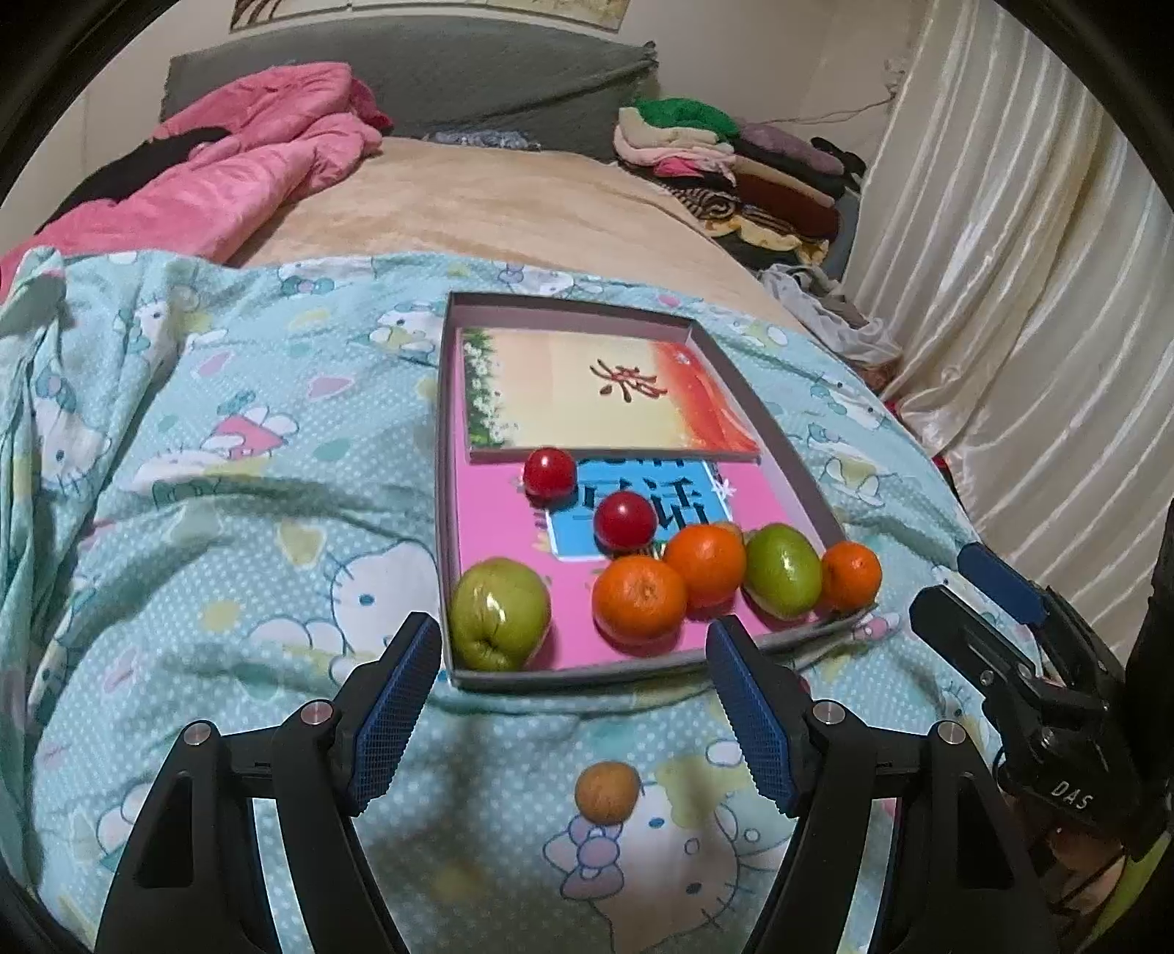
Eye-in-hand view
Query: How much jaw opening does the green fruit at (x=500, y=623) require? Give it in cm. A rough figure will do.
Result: The breadth of the green fruit at (x=500, y=623) is about 4 cm.
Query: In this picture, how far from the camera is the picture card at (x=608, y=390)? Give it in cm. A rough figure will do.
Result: The estimated depth of the picture card at (x=608, y=390) from the camera is 31 cm.
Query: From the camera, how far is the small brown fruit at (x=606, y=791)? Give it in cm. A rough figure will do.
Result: The z-distance from the camera to the small brown fruit at (x=606, y=791) is 15 cm.
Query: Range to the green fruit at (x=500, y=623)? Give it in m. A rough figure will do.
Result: The distance from the camera to the green fruit at (x=500, y=623) is 0.15 m.
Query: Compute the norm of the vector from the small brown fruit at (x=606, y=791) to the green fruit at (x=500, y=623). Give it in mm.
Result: The real-world distance between the small brown fruit at (x=606, y=791) and the green fruit at (x=500, y=623) is approximately 78 mm.
